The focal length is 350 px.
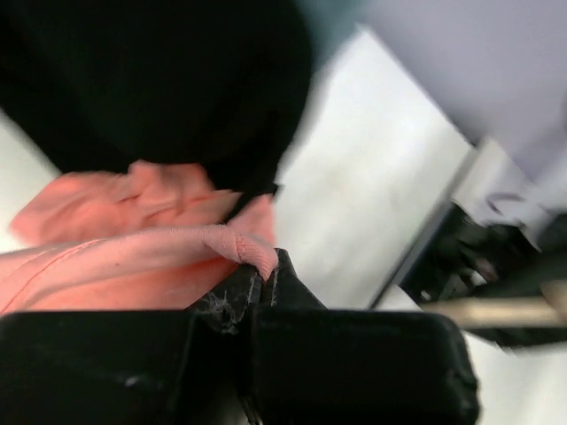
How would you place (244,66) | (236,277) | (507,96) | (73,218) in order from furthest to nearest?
(507,96) > (73,218) > (244,66) > (236,277)

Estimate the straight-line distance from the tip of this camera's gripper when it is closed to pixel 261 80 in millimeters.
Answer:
93

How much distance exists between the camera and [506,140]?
2.213 feet

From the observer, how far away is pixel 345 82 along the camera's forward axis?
601 millimetres

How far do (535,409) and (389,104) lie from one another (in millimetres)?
588

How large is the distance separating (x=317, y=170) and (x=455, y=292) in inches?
11.98

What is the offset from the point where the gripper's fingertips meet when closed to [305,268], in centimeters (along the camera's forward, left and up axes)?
(34.8, -3.7, -5.9)

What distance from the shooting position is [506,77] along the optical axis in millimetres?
596

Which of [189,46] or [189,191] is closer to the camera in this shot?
[189,46]

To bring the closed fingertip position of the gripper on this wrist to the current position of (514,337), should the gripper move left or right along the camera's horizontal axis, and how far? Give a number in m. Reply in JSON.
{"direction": "right", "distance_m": 0.190}

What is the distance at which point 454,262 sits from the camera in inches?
21.14

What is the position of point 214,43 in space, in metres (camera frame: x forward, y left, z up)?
(0.173, 0.034, 0.086)

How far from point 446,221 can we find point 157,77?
538 millimetres

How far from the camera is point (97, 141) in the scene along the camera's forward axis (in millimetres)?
402

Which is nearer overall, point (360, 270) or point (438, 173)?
point (360, 270)

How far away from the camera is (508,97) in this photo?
61.7cm

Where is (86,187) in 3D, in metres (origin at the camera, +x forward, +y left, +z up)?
(0.400, 0.228, 0.033)

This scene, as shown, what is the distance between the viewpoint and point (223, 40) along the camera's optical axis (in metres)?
0.170

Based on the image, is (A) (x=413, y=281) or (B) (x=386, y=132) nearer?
(A) (x=413, y=281)

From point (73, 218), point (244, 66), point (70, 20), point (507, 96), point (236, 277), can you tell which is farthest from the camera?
point (507, 96)

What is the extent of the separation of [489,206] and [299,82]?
60.7 centimetres

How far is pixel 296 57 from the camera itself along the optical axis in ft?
0.554

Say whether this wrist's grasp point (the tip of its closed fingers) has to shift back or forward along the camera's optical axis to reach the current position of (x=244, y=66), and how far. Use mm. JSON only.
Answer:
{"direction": "forward", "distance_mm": 29}

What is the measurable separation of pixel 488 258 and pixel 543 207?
36.6cm

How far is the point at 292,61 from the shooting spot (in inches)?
6.69

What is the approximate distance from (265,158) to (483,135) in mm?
629

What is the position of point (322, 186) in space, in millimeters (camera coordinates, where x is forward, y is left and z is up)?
(538, -59, 45)
